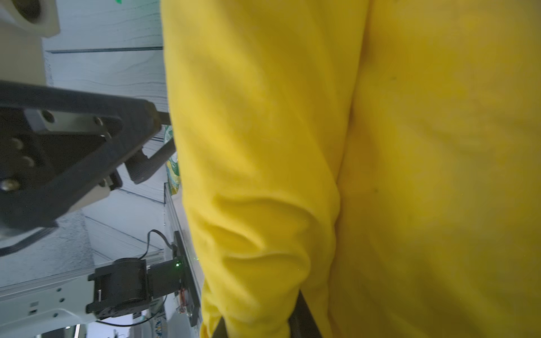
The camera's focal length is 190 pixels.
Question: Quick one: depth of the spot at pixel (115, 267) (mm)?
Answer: about 347 mm

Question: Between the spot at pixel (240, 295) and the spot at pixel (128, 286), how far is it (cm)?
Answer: about 39.2 cm

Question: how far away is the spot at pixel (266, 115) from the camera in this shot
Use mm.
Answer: about 51 mm

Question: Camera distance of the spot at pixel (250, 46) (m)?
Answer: about 0.048 m

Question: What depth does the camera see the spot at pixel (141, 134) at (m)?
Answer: about 0.097 m

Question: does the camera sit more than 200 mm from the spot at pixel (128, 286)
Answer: yes

